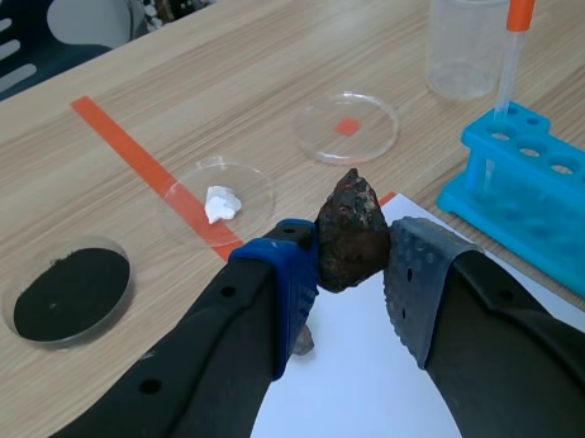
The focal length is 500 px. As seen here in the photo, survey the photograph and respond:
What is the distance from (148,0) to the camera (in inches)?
69.56

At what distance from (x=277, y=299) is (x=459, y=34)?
0.368 meters

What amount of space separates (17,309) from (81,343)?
2.39 inches

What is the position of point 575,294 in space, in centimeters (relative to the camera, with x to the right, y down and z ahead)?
(18.2, 4.8, 31.1)

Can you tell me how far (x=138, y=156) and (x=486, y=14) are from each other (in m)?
0.313

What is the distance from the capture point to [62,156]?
1.509 ft

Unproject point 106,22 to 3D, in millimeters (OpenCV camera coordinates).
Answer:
(-622, -661, 1713)

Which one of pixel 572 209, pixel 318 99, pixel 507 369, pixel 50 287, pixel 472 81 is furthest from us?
pixel 318 99

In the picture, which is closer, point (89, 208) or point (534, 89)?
point (89, 208)

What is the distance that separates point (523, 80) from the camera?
0.471 metres

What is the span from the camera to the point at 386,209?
0.377 meters

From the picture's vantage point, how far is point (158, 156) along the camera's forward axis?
1.466ft

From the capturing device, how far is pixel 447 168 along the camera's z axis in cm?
40.0

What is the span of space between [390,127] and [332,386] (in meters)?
0.243

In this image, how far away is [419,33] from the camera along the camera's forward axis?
1.793 feet

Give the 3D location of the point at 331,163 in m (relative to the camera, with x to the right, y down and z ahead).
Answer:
(0.032, -0.046, 0.417)

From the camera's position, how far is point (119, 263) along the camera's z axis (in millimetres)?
363

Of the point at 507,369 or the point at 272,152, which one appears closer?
the point at 507,369

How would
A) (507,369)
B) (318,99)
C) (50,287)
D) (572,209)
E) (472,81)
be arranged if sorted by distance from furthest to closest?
(318,99), (472,81), (50,287), (572,209), (507,369)

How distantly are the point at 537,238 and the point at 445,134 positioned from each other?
14.0 cm

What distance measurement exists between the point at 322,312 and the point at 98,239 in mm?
185

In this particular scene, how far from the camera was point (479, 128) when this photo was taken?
1.050 feet

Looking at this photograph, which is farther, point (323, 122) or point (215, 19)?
point (215, 19)
